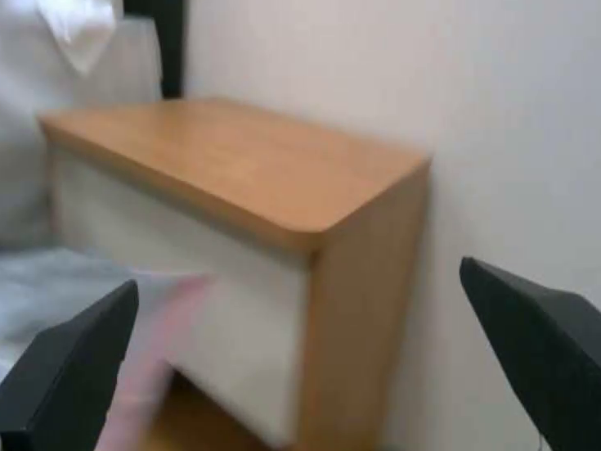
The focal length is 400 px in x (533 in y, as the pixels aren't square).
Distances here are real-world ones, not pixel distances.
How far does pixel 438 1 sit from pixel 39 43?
1.718ft

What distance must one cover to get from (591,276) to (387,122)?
0.953 ft

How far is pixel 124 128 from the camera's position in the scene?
0.45m

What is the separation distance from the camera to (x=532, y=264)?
1.755 ft

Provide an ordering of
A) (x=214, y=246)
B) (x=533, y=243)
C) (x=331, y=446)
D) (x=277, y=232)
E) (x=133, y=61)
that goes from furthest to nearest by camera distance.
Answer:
1. (x=133, y=61)
2. (x=533, y=243)
3. (x=331, y=446)
4. (x=214, y=246)
5. (x=277, y=232)

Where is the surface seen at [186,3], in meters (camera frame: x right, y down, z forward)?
(-0.209, -0.303, 0.718)

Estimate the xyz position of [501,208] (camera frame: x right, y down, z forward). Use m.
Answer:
(0.261, -0.016, 0.540)

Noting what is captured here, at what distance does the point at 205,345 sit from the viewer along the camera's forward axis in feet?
1.29

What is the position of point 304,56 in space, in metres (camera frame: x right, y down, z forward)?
(0.004, -0.199, 0.634)

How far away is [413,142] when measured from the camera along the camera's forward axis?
0.58 meters

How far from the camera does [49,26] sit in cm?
51.3

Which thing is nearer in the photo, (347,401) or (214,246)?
(214,246)

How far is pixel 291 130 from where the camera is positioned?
0.55 metres

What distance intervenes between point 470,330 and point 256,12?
0.50 metres

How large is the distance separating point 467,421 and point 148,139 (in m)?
0.56

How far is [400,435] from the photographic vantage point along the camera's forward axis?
69.9cm

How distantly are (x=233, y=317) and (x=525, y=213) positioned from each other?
15.42 inches

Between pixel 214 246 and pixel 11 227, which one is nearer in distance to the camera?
pixel 214 246

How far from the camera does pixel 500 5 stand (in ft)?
1.62

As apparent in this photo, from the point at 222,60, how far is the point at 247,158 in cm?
35.3

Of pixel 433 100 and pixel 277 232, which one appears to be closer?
pixel 277 232

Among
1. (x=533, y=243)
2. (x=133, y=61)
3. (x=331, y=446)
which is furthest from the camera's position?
(x=133, y=61)

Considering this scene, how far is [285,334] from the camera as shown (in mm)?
336
